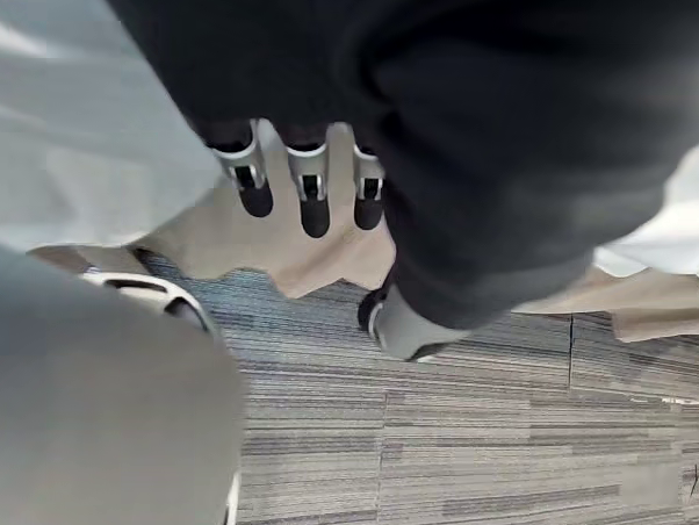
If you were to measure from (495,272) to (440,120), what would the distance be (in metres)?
0.030

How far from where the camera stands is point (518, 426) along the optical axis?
2.347 ft

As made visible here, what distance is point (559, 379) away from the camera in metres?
0.766

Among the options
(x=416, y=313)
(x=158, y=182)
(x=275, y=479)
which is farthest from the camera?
(x=275, y=479)

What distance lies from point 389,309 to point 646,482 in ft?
3.797

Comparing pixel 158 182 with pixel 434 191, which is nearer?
pixel 434 191

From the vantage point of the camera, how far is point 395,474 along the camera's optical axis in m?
0.607

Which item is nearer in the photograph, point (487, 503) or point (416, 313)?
point (416, 313)

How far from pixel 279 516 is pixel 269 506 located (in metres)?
0.022

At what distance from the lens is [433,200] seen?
62 mm

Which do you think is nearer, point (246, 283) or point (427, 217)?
point (427, 217)

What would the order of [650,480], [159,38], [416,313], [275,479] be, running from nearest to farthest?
[159,38] < [416,313] < [275,479] < [650,480]

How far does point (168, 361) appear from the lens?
0.100m

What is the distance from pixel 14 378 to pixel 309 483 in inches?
22.49

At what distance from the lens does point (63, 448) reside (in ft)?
0.277

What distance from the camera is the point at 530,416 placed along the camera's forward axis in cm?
72.8

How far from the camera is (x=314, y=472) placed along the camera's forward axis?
55.5 centimetres

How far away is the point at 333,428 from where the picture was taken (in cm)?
57.5

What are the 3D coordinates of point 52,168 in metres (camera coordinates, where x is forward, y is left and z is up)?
(0.183, 0.153, 0.048)

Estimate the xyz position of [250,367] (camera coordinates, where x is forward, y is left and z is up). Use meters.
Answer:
(0.539, 0.153, -0.163)

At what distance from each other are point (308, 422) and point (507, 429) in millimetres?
427

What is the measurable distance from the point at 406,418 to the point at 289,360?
0.810 feet

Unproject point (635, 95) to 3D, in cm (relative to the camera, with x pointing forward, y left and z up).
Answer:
(4.4, -3.6, 2.1)
